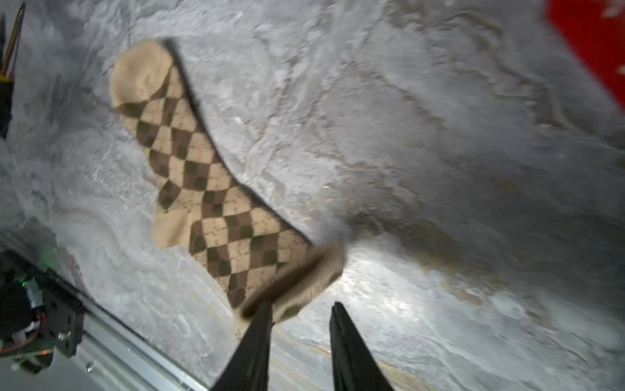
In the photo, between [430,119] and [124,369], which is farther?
[124,369]

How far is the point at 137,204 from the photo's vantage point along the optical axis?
0.237 metres

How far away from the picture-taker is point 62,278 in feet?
0.979

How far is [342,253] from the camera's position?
162mm

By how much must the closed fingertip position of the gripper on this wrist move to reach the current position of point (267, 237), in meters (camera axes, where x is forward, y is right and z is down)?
(0.083, -0.031, -0.017)

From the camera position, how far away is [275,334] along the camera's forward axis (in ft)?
0.608

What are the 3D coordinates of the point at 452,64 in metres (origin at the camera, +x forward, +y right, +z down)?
(0.133, 0.090, -0.073)

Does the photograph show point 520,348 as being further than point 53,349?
No

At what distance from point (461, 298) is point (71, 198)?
0.428 m

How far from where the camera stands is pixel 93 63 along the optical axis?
24.3cm

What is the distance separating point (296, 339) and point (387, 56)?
0.684ft

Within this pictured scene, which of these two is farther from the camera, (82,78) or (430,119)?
(82,78)

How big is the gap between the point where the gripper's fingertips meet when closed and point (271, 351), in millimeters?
123

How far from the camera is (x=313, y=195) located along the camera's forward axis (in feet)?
0.547

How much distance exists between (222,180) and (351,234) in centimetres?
11.9

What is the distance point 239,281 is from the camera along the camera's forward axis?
183 millimetres

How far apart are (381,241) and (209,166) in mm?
155

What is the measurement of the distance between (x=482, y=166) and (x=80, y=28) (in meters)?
0.411

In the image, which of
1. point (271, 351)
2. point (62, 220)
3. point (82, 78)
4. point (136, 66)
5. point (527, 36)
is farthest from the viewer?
point (62, 220)

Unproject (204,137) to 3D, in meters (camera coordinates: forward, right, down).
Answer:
(0.198, -0.091, -0.047)

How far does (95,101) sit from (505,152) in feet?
1.242

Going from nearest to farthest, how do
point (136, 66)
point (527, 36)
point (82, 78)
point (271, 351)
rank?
point (527, 36), point (271, 351), point (136, 66), point (82, 78)

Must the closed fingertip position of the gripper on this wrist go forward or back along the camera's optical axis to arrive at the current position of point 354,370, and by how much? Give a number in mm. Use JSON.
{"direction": "back", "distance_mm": 35}

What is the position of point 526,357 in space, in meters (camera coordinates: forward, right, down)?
(0.128, 0.131, 0.090)

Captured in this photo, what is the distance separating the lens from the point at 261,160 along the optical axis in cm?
18.1

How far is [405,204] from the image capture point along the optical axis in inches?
5.74

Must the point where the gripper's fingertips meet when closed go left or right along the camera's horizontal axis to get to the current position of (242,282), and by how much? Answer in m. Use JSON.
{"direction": "left", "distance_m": 0.052}
